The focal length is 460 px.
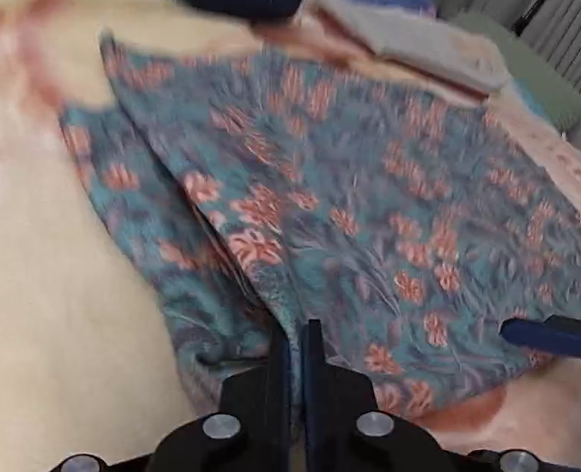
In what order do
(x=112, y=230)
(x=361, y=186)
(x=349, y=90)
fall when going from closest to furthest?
(x=112, y=230) < (x=361, y=186) < (x=349, y=90)

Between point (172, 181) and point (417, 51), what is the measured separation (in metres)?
0.468

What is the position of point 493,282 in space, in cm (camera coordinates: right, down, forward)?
(12.3, 2.9, 26.0)

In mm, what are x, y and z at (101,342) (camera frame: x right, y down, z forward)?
(-66, 37, 148)

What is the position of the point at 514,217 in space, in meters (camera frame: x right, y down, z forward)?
(0.177, -0.014, 0.335)

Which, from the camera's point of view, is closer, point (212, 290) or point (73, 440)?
point (73, 440)

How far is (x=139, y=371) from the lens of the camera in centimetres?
14.8

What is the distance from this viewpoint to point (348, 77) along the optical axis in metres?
0.396

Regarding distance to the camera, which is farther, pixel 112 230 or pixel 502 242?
pixel 502 242

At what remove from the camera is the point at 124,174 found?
20.3 centimetres

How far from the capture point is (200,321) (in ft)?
0.561

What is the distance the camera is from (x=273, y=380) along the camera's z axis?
98mm

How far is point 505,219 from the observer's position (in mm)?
327

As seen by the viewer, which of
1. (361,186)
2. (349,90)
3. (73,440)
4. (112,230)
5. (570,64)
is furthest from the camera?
(570,64)

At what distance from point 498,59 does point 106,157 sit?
0.884 meters

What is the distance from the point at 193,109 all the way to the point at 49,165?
0.318ft

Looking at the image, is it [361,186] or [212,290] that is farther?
[361,186]

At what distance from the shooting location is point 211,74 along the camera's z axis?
0.306 metres

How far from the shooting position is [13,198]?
0.557 feet

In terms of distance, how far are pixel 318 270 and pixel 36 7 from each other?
0.282 metres

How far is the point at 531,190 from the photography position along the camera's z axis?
390 millimetres

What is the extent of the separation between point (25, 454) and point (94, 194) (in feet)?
0.379

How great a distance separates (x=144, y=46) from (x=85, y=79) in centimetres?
7.8
